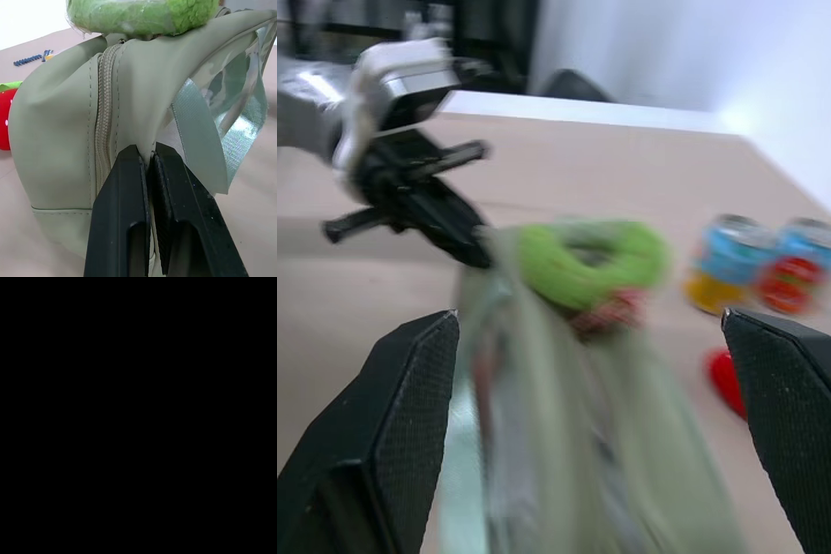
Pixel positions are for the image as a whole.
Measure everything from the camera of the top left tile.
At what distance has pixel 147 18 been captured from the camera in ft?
0.34

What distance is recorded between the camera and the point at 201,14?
102 millimetres

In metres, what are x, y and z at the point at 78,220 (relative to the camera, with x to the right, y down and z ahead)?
(-0.033, 0.045, 0.123)

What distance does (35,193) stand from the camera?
0.380ft

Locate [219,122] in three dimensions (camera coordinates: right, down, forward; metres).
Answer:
(0.063, -0.012, 0.179)

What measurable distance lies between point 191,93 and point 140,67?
0.085ft

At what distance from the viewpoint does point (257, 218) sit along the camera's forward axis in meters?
0.21

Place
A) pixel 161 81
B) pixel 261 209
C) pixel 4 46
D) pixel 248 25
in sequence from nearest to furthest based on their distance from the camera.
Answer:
pixel 161 81 → pixel 248 25 → pixel 261 209 → pixel 4 46

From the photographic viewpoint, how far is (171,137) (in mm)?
105

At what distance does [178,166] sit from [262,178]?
0.686 feet

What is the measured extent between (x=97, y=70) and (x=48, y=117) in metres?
0.03

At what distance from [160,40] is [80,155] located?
0.211 feet

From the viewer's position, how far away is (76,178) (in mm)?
111

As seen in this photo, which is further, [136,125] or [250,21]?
[250,21]

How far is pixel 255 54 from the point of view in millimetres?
167

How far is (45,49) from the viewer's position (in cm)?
54.9

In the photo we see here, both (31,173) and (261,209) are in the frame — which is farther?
(261,209)
